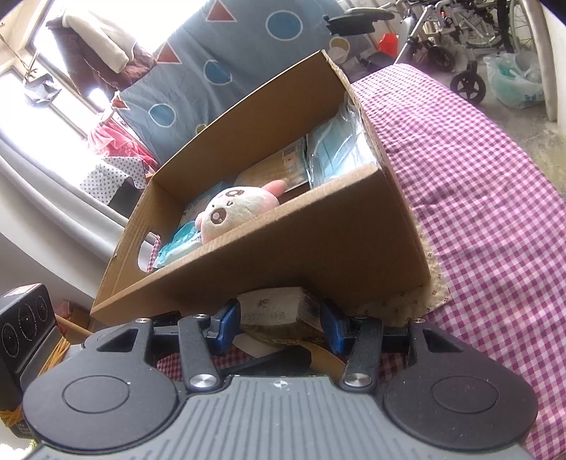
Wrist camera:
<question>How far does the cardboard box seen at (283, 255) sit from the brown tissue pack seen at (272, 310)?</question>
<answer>About 30 mm</answer>
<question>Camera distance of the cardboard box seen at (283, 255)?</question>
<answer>About 141 mm</answer>
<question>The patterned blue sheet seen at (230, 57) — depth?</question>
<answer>About 1300 mm</answer>
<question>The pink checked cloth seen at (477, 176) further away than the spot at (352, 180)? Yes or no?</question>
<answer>Yes</answer>
